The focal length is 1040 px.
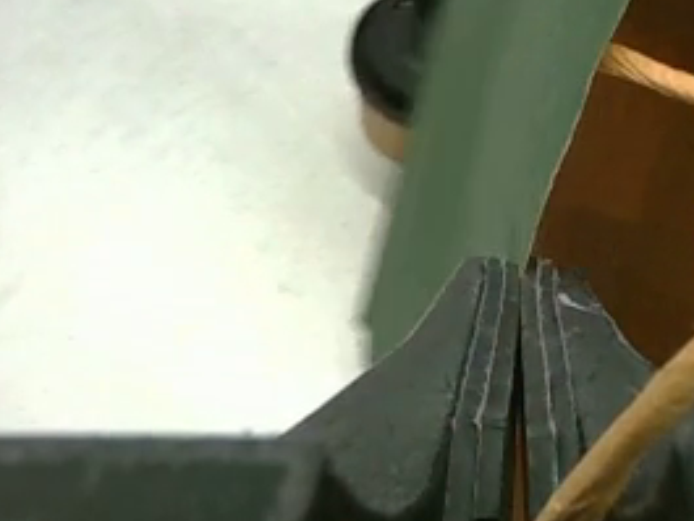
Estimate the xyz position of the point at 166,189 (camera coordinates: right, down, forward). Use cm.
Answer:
(-10.2, -4.2, 61.9)

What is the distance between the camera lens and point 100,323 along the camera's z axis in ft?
1.945

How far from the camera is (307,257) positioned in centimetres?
61.0

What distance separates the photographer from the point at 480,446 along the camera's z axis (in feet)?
0.291

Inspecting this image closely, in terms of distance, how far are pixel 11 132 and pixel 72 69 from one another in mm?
51

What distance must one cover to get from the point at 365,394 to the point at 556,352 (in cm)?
2.2

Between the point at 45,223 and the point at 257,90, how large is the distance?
14.2cm

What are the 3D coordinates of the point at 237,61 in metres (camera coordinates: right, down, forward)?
(-0.067, -0.124, 0.648)

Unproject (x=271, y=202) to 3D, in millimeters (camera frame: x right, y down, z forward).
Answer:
(-43, -35, 620)

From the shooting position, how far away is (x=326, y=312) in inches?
23.64

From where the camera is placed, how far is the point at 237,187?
24.47 inches

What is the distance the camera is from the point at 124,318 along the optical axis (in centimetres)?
59.5

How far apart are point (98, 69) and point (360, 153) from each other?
164mm

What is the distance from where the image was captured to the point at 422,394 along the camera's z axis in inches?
3.75

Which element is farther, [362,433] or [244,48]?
[244,48]

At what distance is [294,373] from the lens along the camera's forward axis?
0.589 m

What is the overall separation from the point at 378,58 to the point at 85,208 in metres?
0.193

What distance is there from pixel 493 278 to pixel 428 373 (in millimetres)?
36

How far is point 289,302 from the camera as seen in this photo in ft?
1.975

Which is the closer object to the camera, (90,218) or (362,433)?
(362,433)
